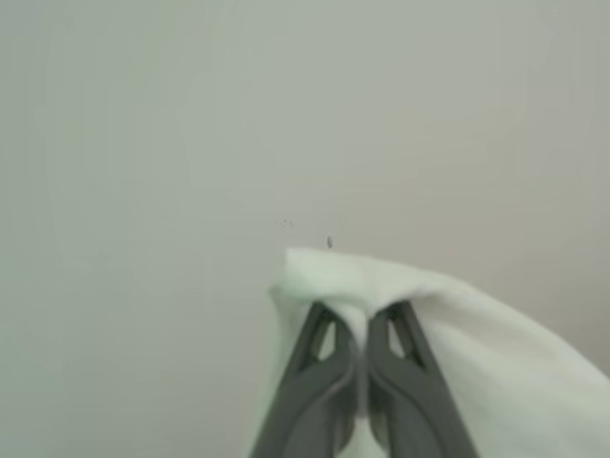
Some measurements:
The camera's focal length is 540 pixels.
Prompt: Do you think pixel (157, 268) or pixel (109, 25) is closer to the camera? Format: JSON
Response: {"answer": "pixel (109, 25)"}

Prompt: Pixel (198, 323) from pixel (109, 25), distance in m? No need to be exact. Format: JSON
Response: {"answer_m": 0.19}

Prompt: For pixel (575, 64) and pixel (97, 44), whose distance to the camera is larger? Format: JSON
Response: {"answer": "pixel (575, 64)"}

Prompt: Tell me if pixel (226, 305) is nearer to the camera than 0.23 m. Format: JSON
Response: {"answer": false}

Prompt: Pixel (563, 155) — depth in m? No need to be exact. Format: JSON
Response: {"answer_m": 0.39}

